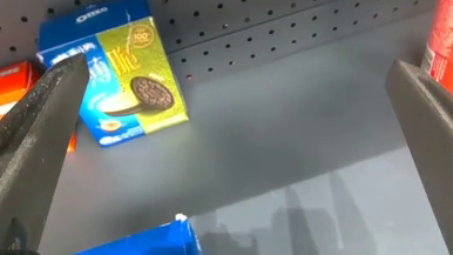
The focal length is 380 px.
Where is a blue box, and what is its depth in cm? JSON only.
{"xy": [132, 103], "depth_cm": 37.2}
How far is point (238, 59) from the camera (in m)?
0.432
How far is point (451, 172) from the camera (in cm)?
9.2
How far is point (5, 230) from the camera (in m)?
0.075
